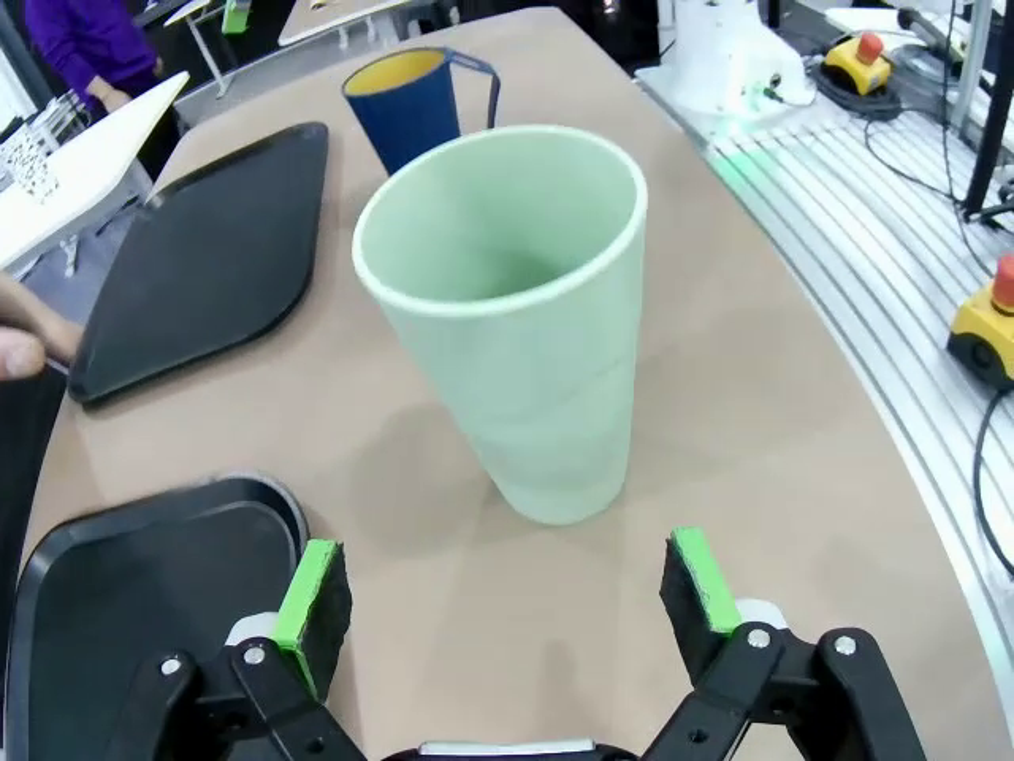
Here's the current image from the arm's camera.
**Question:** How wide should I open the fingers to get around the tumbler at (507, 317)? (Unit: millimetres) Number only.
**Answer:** 75

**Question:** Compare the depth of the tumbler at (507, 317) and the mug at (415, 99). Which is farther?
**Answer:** mug

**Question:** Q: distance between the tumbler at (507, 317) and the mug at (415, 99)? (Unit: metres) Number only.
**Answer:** 0.279

